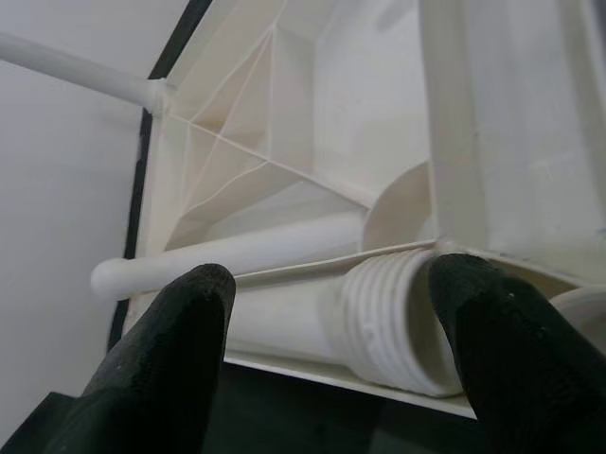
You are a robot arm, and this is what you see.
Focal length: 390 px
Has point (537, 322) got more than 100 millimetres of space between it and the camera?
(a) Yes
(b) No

b

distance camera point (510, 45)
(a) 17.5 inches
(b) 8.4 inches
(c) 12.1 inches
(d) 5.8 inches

d

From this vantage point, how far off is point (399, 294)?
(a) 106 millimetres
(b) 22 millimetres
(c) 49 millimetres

a

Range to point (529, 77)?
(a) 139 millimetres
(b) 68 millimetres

a

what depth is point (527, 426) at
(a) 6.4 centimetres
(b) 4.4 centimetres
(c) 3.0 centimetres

a

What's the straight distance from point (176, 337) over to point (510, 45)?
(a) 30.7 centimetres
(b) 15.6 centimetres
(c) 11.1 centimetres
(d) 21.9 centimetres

b

